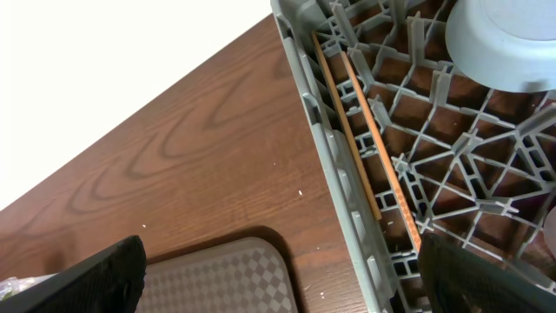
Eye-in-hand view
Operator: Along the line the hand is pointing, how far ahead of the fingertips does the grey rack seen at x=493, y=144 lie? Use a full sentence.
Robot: For the fingertips to be even with the grey rack, the arm must advance 0.171 meters.
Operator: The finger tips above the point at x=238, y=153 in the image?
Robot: No.
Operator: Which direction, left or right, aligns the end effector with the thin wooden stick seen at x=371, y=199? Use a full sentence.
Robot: To line up with the thin wooden stick seen at x=371, y=199, the gripper must shift right.
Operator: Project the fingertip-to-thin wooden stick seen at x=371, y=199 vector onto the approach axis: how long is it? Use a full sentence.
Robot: To be level with the thin wooden stick seen at x=371, y=199, the gripper must still advance 0.179 meters.
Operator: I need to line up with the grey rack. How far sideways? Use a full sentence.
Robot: Centering the tool tip on the grey rack calls for a sideways translation of 0.202 meters right.
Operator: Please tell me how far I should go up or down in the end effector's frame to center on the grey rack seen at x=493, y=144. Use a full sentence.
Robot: The up/down move of the end effector in its own frame that lines it up with the grey rack seen at x=493, y=144 is 0.028 meters down.
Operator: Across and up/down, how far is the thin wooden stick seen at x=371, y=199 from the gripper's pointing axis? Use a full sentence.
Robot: Aligning the claw with the thin wooden stick seen at x=371, y=199 in the gripper frame takes 0.100 meters right and 0.094 meters down.
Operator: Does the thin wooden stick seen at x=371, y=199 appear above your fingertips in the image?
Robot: Yes.
